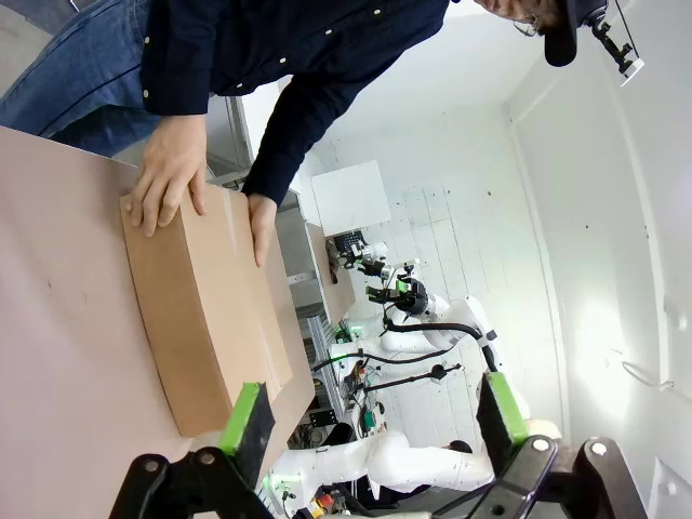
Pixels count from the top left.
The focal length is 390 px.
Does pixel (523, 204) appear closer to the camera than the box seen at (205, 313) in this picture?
No.
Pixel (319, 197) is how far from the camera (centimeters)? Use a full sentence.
From the viewpoint of this photo, pixel (319, 197) is 234.8 cm away.
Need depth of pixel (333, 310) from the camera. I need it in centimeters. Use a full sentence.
The distance between the lens and pixel (333, 310) is 218.5 cm.
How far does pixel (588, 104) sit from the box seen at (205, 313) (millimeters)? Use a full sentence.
A straight line from the box seen at (205, 313) to pixel (588, 104) would be 2585 mm long.
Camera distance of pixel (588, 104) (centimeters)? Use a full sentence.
The z-distance from the camera to pixel (588, 104) is 204.3 cm.
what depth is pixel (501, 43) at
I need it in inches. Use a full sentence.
In camera coordinates, pixel (501, 43) has a depth of 81.7 in.
